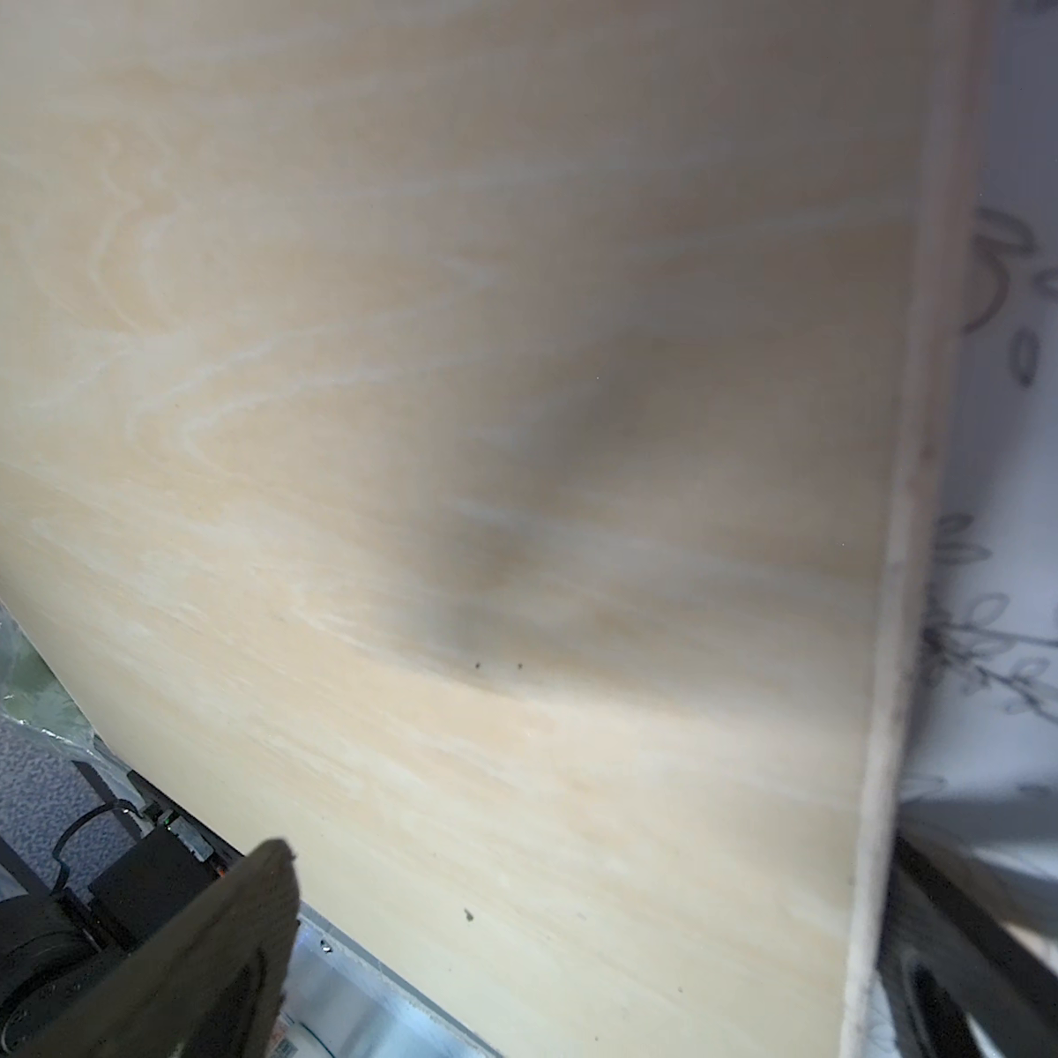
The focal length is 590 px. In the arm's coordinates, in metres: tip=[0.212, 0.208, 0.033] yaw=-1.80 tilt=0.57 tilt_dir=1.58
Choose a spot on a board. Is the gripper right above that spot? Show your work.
Board: at (393, 350)
Where the gripper would land: (636, 772)
Error right in the image ~ -0.037 m
Error up in the image ~ 0.069 m
Image right, in the arm's axes = (cos(yaw), sin(yaw)) = (cos(-1.80), sin(-1.80)) = (-0.227, -0.974)
Image up, in the arm's axes = (-sin(yaw), cos(yaw)) = (0.974, -0.227)
Move = error right * image right + error up * image up = -0.037 * (-0.227, -0.974) + 0.069 * (0.974, -0.227) = (0.076, 0.020) m
New position = tip + move = (0.212, 0.208) + (0.076, 0.020) = (0.288, 0.228) m
Distance to move = sqrt(0.076**2 + 0.020**2) = 0.079 m
Lined up (within 0.02 m)? 0.079 >= 0.02, so no
